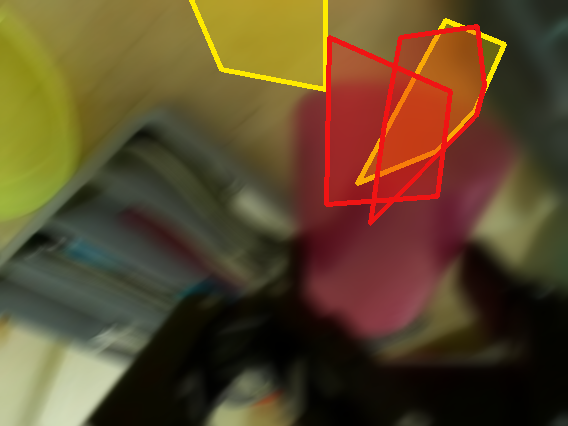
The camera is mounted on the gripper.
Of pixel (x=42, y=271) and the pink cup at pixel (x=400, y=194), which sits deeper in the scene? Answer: pixel (x=42, y=271)
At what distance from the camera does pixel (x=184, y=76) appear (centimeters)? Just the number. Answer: 27.2
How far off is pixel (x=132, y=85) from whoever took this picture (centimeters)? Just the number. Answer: 27.6
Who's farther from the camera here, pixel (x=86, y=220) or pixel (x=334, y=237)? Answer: pixel (x=86, y=220)
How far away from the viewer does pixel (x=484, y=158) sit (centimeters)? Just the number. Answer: 13.4
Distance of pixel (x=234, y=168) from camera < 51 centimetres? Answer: yes
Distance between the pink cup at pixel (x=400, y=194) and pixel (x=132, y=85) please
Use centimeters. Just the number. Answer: 21.5
